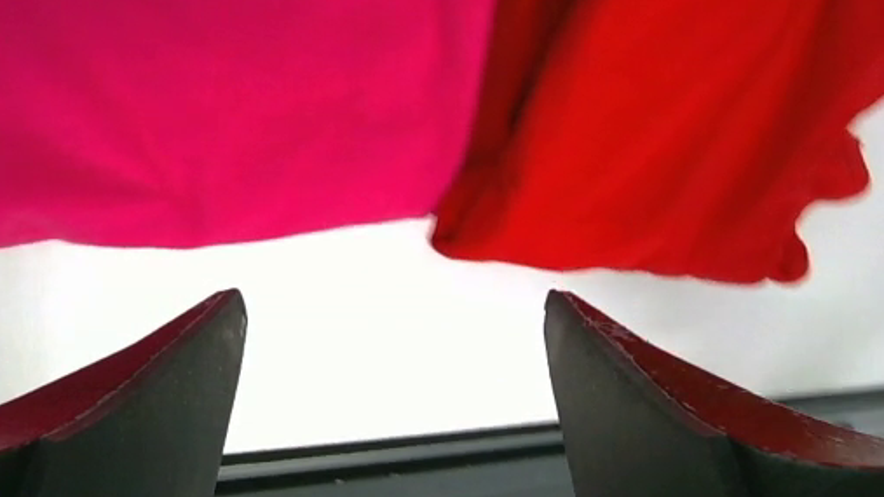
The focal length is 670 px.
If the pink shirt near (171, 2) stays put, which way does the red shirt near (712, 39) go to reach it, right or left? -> left
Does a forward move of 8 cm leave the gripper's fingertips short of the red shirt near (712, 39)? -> yes
